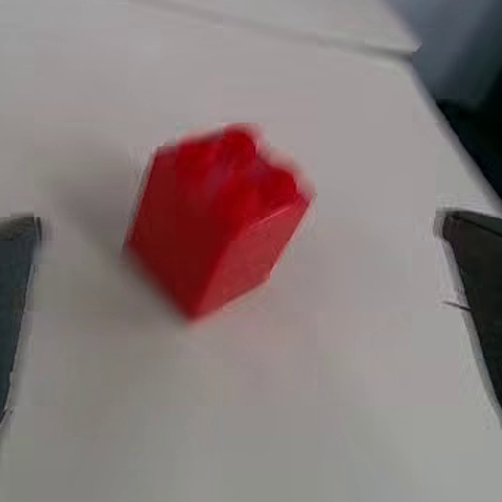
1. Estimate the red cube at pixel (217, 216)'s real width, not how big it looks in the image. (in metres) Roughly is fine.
Looks like 0.05 m.
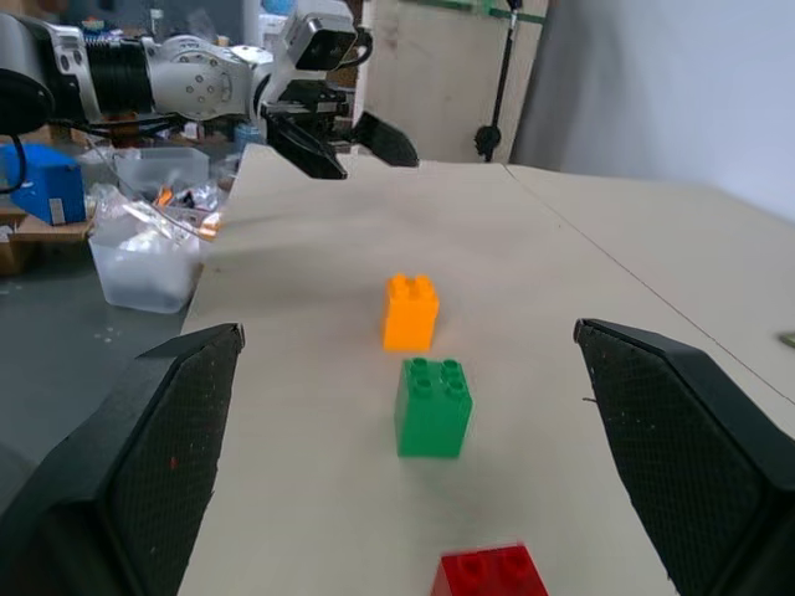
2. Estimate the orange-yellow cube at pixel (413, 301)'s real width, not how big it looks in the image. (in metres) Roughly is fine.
Looks like 0.03 m.
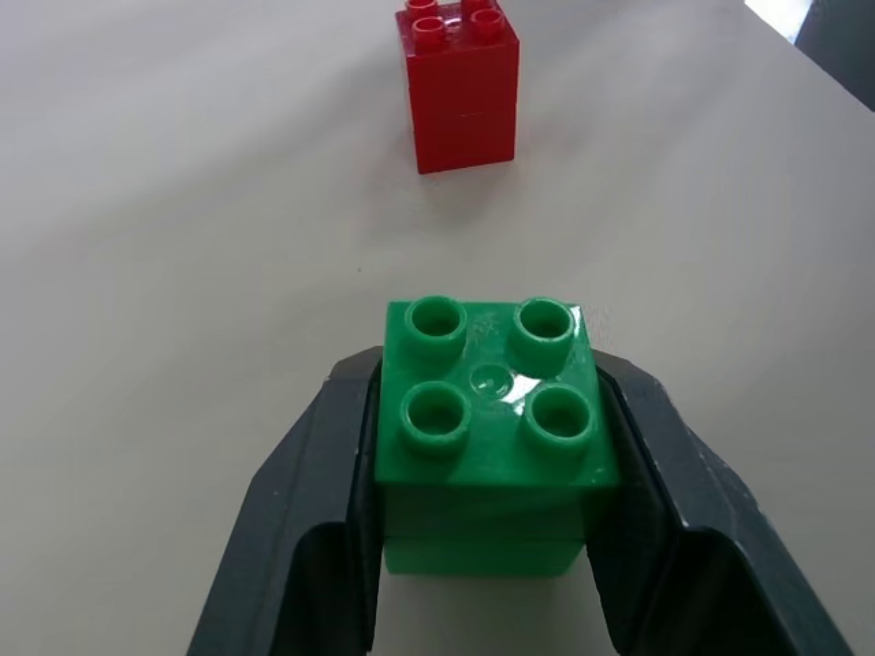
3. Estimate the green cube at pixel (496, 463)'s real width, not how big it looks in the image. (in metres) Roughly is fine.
Looks like 0.03 m.
